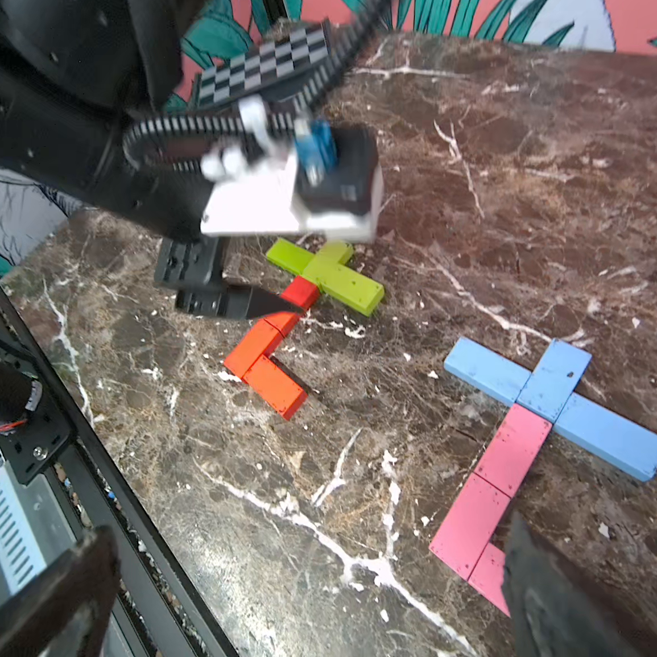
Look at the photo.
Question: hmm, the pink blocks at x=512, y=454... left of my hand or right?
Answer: right

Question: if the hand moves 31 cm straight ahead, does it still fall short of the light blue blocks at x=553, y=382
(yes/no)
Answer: no

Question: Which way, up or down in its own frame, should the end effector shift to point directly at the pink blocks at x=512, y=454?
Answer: down

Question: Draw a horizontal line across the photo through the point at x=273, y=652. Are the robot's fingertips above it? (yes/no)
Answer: yes

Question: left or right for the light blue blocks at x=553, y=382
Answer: right

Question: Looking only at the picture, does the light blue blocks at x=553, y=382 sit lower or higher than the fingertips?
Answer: higher

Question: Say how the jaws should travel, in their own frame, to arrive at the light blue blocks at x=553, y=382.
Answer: 18.8 cm to the right, 8.1 cm down, 18.5 cm forward

